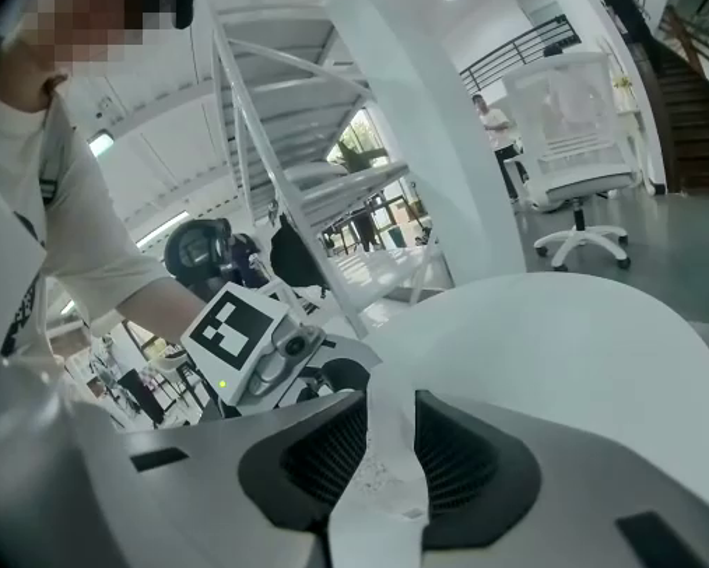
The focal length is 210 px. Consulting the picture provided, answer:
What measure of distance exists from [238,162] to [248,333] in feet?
6.391

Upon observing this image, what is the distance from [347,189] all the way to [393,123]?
11.56 inches

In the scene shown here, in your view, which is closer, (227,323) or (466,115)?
(227,323)

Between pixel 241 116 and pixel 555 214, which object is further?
pixel 555 214

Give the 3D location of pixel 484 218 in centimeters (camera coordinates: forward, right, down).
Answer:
(58.4, 41.2, -21.5)

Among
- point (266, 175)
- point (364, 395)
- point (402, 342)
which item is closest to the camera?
point (364, 395)

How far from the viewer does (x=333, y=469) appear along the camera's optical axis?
0.075m

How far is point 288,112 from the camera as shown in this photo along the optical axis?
2.464 feet

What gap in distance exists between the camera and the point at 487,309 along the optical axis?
12.00 inches

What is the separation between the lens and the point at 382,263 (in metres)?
1.177

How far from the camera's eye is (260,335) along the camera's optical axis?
6.84 inches

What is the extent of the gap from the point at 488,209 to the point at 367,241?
113.48 inches

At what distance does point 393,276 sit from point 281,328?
760 mm

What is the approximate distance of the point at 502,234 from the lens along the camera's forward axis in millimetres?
624

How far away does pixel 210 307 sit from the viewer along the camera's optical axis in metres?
0.179

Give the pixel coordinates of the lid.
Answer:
[388, 483]

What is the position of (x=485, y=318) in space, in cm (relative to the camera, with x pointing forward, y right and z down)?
(29.3, 20.8, 5.5)

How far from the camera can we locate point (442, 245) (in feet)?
2.568
